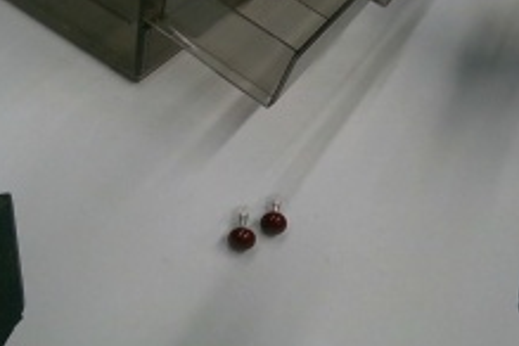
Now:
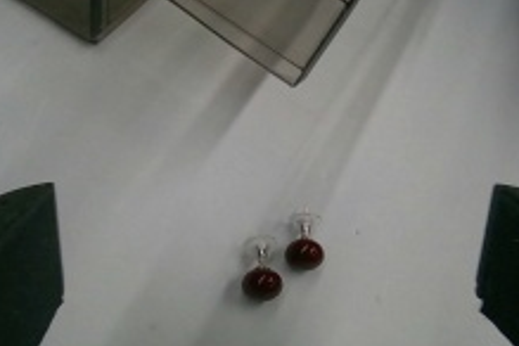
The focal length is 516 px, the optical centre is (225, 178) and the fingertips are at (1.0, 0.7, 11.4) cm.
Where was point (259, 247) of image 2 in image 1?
[241, 214]
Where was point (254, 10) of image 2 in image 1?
[251, 64]
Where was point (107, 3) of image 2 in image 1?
[147, 55]
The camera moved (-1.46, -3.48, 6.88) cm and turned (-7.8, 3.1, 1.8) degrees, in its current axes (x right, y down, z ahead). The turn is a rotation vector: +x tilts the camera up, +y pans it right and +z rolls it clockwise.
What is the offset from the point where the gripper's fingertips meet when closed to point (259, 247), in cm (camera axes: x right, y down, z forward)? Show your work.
In image 1: (241, 214)
Lens distortion: small
Without the rotation = (241, 214) rotated by (7.8, -3.1, -1.8) degrees = (213, 144)
Parallax in y = 144 - 247 = -103 px
Pixels from centre = 144 - 178 = -34 px
Depth = (focal length * move down - pixels from centre * move ahead) / parallax = (516 * (-3.48) - (-34) * 6.88) / (-103) = (-1795.68 - (-233.92)) / (-103) = -1561.76 / (-103) = 15.2 cm
Right of the camera = (x - centre x) * depth / focal length = (259 - 225) * 15.2 / 516 = 1.0 cm
Down from the camera = (y - centre y) * depth / focal length = (247 - 178) * 15.2 / 516 = 2.0 cm
From the fingertips = (right, down, depth) - fingertips = (1.0, 2.0, 15.2) - (1.0, 0.7, 11.4) = (0.0, 1.3, 3.8) cm
Between the fingers? no
